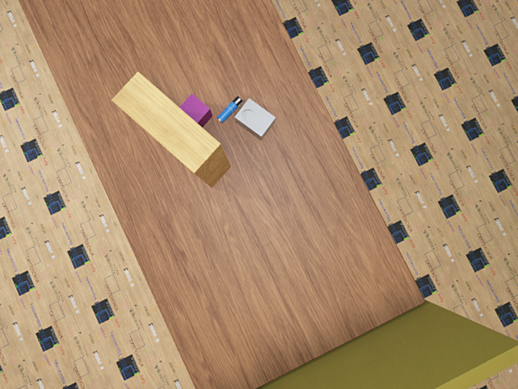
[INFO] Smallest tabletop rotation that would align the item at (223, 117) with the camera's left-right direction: 47°
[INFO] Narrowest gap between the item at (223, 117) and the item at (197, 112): 11 mm
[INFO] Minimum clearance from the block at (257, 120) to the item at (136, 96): 80 mm
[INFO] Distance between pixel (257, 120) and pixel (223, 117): 77 mm
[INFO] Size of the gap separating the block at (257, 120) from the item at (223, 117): 12 mm
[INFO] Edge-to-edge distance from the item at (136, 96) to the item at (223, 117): 57 mm
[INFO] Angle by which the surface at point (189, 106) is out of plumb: 90°
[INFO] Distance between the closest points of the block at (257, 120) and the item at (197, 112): 52 mm
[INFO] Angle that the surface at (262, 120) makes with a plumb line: 90°
